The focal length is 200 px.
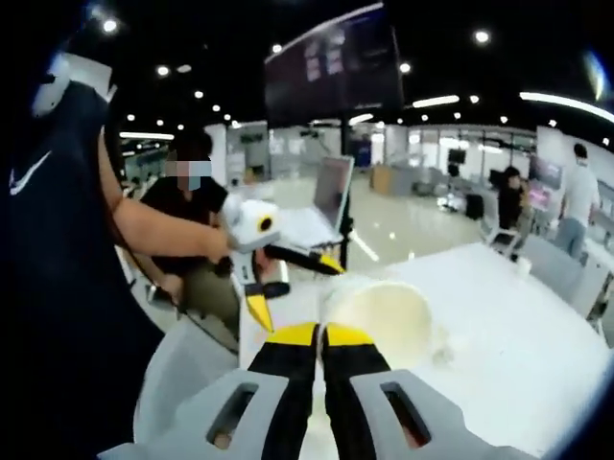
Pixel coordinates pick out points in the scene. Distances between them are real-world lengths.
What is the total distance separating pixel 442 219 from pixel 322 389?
4.311m

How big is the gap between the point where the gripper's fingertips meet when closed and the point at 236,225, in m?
0.204

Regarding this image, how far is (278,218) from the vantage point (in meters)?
0.301

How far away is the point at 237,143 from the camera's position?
523.7 centimetres

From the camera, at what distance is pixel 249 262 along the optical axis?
0.924 ft

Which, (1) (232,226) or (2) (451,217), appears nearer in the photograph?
(1) (232,226)

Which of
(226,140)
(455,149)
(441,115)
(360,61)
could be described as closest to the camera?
(360,61)

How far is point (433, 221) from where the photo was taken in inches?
141.46

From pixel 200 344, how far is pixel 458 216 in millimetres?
4998

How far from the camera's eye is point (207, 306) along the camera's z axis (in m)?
0.816

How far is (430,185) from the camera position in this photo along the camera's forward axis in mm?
4815

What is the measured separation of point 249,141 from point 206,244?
5.956 m

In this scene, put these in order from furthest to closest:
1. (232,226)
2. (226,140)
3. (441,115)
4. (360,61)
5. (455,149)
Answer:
(226,140) → (441,115) → (455,149) → (360,61) → (232,226)

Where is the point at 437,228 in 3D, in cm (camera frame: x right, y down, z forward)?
(224.2, -9.0, 328.5)

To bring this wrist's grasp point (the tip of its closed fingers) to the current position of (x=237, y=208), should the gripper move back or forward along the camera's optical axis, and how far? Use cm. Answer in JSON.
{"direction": "forward", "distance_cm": 14.4}

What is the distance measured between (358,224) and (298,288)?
3.051 meters

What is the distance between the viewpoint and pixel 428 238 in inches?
116.38

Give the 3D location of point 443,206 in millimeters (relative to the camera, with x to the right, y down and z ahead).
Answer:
(3239, -687, 4431)

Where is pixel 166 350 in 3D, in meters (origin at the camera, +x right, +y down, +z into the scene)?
(-0.257, 0.200, 0.233)

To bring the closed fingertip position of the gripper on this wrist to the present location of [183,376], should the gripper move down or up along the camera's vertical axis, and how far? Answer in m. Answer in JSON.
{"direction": "down", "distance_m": 0.193}

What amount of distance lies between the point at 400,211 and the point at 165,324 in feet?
14.665

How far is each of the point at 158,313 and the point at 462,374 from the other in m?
2.123

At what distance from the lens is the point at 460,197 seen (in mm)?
4072

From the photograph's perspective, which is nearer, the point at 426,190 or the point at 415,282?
the point at 415,282

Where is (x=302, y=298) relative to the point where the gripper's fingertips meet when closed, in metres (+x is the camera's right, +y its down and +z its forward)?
(-0.053, 0.141, 0.463)

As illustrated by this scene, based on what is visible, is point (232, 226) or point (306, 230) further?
point (306, 230)

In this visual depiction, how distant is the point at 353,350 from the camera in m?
0.082
